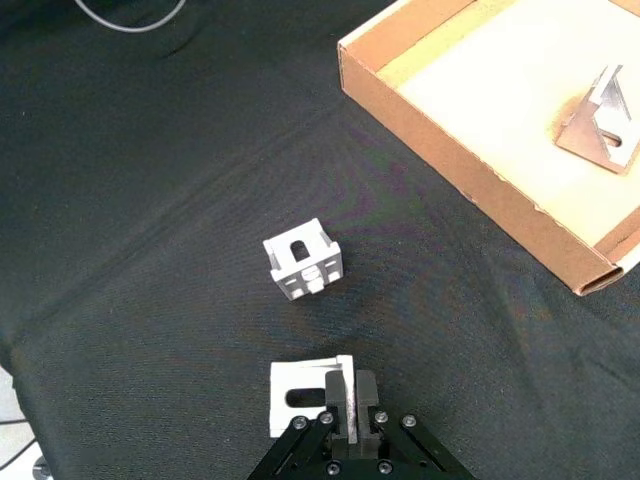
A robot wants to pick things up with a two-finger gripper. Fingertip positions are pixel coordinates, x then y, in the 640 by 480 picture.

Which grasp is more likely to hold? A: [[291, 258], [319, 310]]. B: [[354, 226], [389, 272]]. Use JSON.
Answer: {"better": "A", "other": "misses"}

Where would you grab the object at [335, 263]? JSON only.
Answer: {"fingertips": [[270, 297], [355, 264]]}

